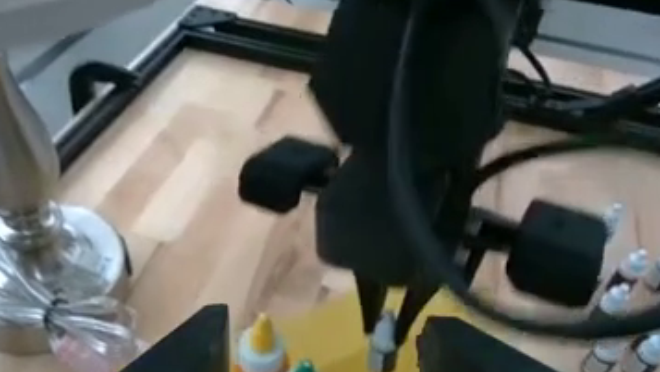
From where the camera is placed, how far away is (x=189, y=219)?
0.541m

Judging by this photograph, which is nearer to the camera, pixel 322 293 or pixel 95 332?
pixel 95 332

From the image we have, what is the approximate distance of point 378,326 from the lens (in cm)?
35.9

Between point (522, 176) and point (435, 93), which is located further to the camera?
point (522, 176)

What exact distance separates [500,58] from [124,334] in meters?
0.279

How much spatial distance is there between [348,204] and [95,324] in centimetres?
20.9

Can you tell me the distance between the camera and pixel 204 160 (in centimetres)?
60.8

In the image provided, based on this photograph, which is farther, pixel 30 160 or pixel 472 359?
pixel 30 160

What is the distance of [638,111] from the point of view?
27.88 inches

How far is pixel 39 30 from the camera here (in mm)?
211

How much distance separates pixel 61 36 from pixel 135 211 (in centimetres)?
34.0

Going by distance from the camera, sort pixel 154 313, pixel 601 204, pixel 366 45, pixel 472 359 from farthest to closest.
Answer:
pixel 601 204
pixel 154 313
pixel 366 45
pixel 472 359

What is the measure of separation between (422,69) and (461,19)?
0.062 feet

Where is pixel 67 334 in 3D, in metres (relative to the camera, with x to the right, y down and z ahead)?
(-0.166, 0.093, 0.358)

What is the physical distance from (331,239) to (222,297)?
0.243 metres

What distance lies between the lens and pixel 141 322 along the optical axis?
44.6 centimetres

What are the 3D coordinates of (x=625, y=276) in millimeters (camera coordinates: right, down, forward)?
(244, 76, 514)

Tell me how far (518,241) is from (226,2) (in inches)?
27.14

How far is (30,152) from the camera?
14.22 inches

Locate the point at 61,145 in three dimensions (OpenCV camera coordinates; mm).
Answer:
(-268, -41, 579)

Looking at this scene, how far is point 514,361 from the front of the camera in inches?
3.27

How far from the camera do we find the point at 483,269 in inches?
21.03

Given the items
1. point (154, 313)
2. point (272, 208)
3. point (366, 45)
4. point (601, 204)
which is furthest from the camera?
point (601, 204)
